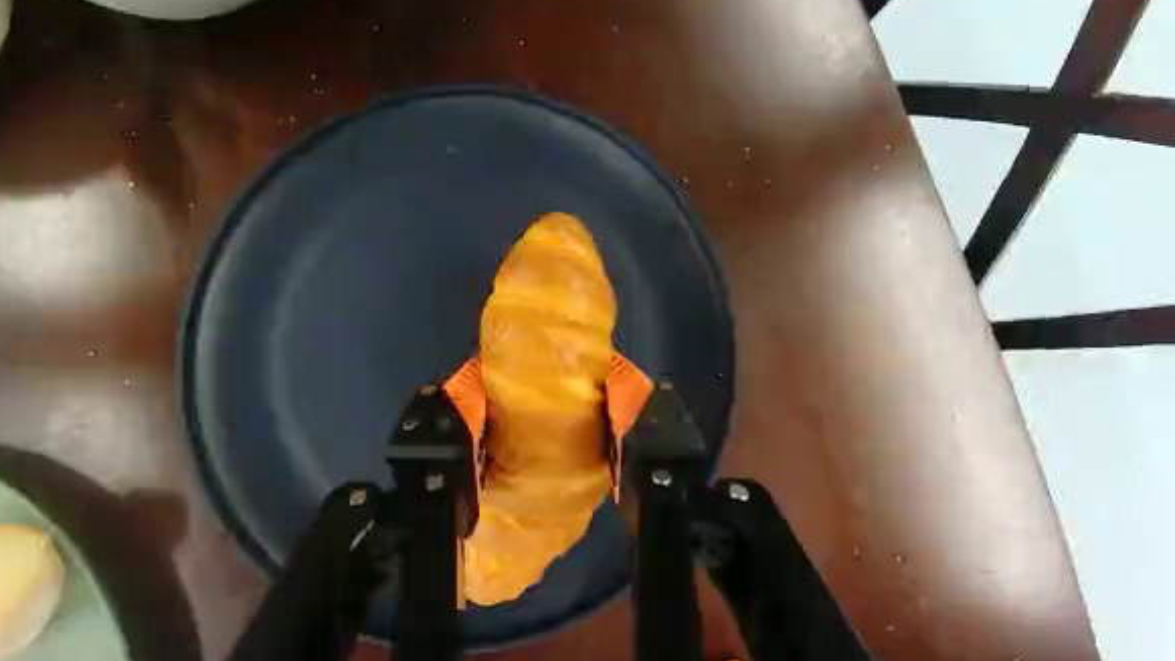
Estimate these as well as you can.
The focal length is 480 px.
What's the physical length of the croissant at column 553, row 306?
My estimate is 5.2 in.
How wide does the croissant at column 553, row 306 measure?
About 1.5 in, judging by the image.
Measure how far the croissant at column 553, row 306 and the dark plate at column 346, row 271 are from each other.
Straight line: 5.0 in.
Estimate the camera's range to the dark plate at column 346, row 271.
It's 9.3 in away.
